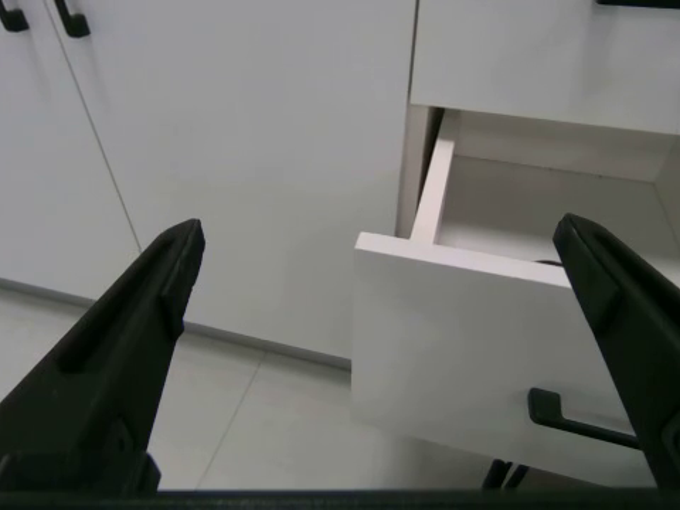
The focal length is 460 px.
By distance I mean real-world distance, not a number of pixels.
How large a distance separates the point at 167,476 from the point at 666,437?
0.718 metres

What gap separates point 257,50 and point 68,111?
0.267m

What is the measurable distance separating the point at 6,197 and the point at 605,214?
2.770 ft

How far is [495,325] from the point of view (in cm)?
29.1

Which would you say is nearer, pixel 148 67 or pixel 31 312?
pixel 148 67

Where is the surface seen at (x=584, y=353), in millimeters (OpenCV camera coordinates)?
(158, 64, 289)

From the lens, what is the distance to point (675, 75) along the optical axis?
365mm

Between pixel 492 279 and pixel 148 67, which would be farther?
pixel 148 67

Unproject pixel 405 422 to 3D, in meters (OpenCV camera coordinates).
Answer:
(0.058, 0.148, 0.398)

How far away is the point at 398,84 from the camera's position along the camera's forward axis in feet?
1.396

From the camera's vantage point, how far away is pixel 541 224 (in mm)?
572

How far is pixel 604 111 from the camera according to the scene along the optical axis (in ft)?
1.292

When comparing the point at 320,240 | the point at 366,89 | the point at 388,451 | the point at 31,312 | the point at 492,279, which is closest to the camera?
the point at 492,279

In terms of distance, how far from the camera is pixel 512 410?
0.347 metres

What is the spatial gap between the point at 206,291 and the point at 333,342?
0.671 ft

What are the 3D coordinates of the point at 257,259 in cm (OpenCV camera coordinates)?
(-11.0, 0.8, 61.6)

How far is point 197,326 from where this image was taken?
0.803 meters

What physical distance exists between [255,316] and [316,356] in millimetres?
132

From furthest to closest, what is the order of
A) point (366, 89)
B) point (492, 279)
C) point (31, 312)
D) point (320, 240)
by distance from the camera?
point (31, 312)
point (320, 240)
point (366, 89)
point (492, 279)

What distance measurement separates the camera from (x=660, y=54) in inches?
14.08

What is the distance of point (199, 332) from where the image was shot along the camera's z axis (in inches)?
32.10

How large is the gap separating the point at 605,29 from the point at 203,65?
1.197ft

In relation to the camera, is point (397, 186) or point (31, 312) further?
point (31, 312)
